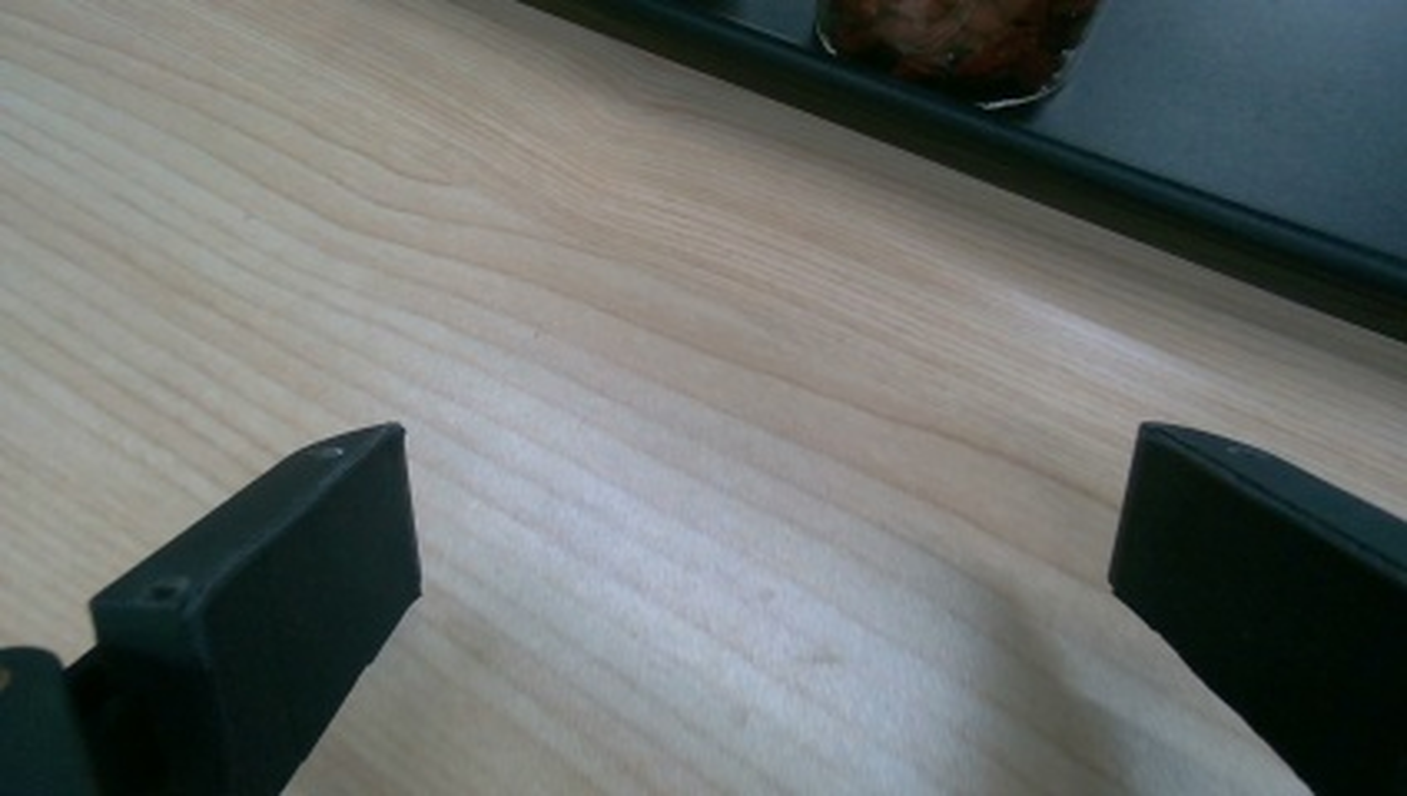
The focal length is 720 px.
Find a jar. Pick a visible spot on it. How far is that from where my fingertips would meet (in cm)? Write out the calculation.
Where the fingertips would meet: pixel (758, 452), depth ≈ 11.2 cm
Jar: pixel (980, 48), depth ≈ 15.0 cm
Ahead = object depth - fingertip depth = 15.0 - 11.2 = 3.8 cm
Right of the fingertips ≈ 5.0 cm
Down from the fingertips ≈ -8.2 cm
Straight-line distance = sqrt(ahead^2 + right^2 + down^2) = sqrt(3.8^2 + 5.0^2 + (-8.2)^2) = 10.3 cm
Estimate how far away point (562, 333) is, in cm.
13.5
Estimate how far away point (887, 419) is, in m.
0.126
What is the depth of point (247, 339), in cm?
13.3
